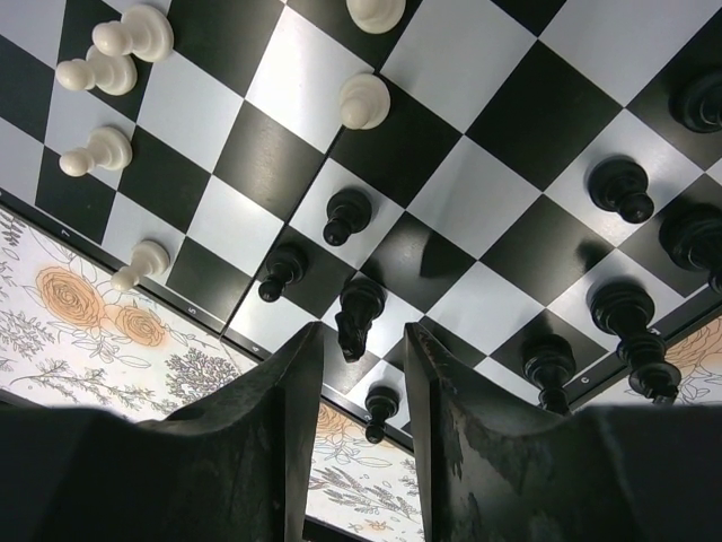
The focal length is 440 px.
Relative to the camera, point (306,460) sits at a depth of 4.5 inches.
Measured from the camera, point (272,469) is 3.1 inches away.
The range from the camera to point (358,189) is 6.0 inches.
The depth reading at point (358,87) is 5.1 inches.
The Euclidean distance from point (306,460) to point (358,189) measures 3.4 inches.
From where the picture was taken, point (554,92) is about 4.9 inches away.
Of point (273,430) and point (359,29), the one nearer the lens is point (273,430).
